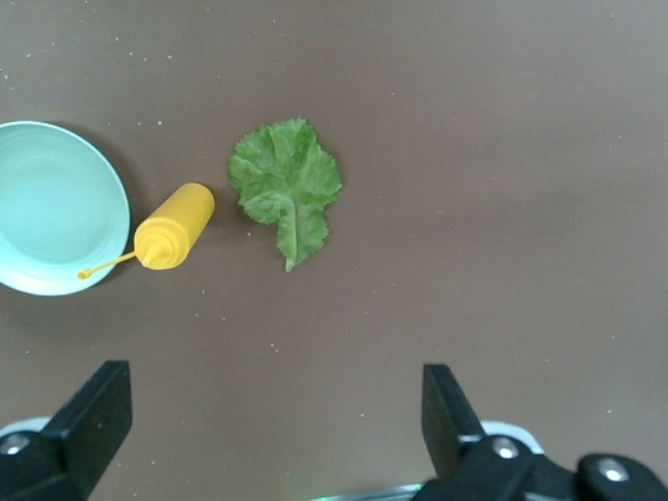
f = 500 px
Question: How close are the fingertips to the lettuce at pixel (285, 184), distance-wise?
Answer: 39.1 cm

